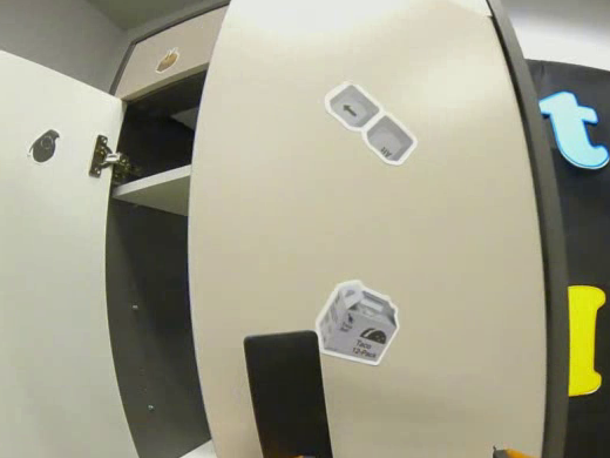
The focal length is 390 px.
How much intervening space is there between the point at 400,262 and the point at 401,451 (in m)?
0.166

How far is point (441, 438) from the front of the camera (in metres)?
0.230

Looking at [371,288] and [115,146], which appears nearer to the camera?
[371,288]

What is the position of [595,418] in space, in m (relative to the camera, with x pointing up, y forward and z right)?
(-0.547, 0.642, 0.744)

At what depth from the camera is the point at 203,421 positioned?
0.538m

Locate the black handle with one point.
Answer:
(291, 423)

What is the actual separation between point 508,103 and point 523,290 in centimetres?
18.5

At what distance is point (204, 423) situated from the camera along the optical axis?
53.9 cm

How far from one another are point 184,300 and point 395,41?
503mm

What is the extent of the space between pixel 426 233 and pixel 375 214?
0.132 ft

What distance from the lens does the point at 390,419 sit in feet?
0.776

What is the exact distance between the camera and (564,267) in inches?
9.55

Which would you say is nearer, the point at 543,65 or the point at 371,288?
the point at 371,288

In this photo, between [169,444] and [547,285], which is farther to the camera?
[169,444]

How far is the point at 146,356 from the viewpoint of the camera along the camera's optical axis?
462mm

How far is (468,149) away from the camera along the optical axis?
0.901 feet

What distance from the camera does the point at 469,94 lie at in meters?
0.286

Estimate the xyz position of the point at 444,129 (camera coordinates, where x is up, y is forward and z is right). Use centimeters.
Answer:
(9.5, 28.0, 10.6)
